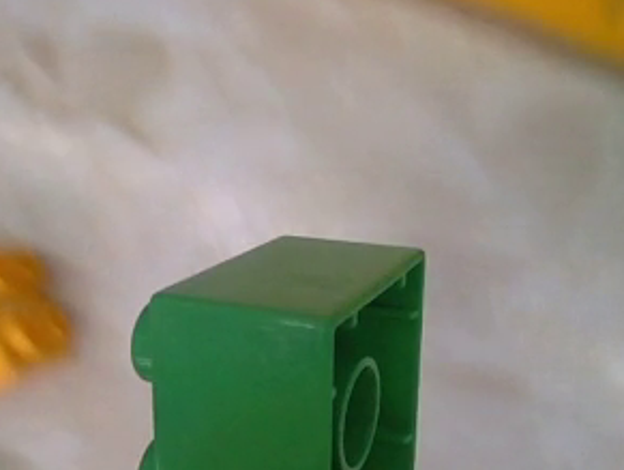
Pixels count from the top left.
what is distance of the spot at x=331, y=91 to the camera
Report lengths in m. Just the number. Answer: 0.195
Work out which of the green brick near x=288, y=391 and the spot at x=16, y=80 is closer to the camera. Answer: green brick near x=288, y=391
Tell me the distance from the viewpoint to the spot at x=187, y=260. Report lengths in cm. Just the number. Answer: 19.9
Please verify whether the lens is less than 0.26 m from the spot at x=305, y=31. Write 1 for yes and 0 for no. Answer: 1
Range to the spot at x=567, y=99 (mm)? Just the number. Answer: 189
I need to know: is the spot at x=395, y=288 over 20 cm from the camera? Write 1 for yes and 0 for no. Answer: 0
